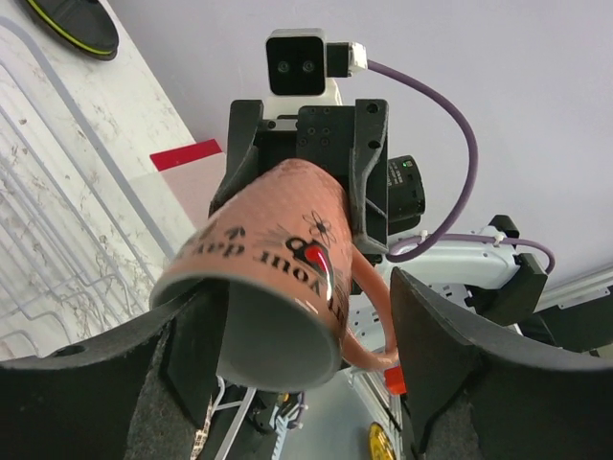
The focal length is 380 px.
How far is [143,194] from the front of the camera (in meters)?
0.541

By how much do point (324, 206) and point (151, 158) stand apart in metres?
0.526

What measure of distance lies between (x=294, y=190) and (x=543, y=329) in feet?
3.388

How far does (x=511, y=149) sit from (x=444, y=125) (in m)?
0.139

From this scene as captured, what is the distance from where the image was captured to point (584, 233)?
763 millimetres

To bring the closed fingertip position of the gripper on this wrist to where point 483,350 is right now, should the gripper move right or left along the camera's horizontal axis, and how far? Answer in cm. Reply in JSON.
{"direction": "right", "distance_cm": 3.4}

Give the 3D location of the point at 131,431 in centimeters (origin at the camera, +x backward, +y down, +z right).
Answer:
(-7.0, 3.8, -3.4)

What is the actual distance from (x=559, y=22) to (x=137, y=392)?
2.734ft

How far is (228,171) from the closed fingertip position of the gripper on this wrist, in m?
0.084

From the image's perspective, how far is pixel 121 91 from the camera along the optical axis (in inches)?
23.65

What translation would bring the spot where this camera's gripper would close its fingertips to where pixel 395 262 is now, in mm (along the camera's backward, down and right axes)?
(-233, 13, 86)

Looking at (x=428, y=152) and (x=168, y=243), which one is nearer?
(x=168, y=243)

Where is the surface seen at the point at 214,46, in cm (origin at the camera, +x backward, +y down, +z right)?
(-74.6, -37.0, -19.6)

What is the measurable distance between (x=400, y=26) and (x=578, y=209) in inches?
19.92

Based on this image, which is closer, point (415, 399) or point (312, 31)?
point (415, 399)

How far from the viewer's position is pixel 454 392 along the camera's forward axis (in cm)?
8.0

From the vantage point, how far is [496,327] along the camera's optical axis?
8.8 centimetres

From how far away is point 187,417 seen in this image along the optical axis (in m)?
0.099

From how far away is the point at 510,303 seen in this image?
0.449 m

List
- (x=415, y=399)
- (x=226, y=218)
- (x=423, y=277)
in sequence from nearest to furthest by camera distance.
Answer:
(x=415, y=399) < (x=226, y=218) < (x=423, y=277)

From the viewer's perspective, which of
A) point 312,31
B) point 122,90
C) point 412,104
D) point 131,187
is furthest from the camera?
point 412,104

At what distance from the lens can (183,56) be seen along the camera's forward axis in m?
0.761

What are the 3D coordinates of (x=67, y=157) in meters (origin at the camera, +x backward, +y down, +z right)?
(-0.448, -0.089, -0.295)

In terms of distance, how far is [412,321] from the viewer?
0.367ft

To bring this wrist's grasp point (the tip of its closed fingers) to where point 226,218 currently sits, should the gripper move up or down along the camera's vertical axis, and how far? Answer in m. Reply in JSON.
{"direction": "up", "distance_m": 0.023}

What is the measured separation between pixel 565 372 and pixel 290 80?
26.4cm

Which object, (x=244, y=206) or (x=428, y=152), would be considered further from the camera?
(x=428, y=152)
